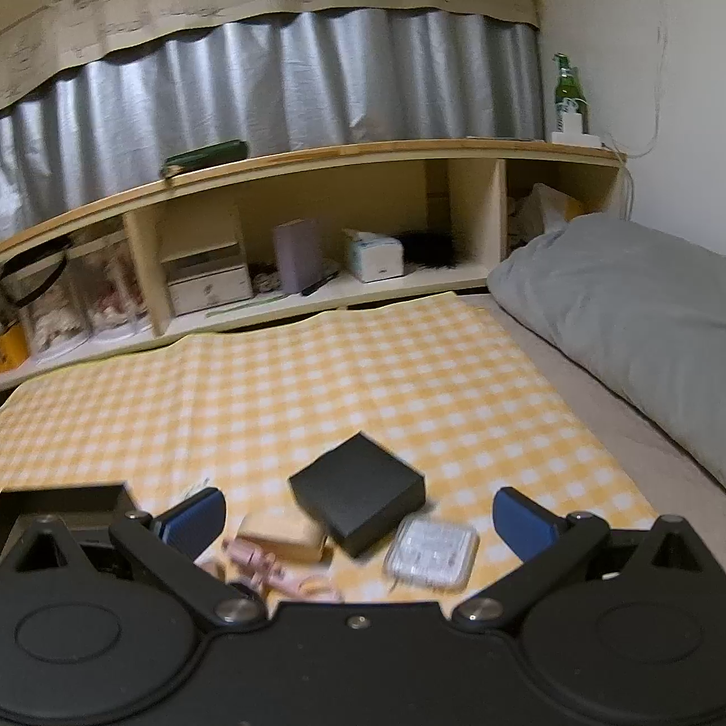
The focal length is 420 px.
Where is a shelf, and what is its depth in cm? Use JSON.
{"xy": [297, 159], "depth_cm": 61.3}
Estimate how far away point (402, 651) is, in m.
0.048
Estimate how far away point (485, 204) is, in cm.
78.6
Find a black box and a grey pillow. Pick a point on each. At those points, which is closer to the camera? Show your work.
Black box: pixel (361, 491), depth ≈ 38.0 cm
Grey pillow: pixel (660, 335), depth ≈ 45.0 cm
Comparison: 38.0 < 45.0
Answer: black box
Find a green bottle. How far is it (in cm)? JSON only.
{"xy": [568, 95], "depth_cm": 73.0}
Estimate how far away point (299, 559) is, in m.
0.358
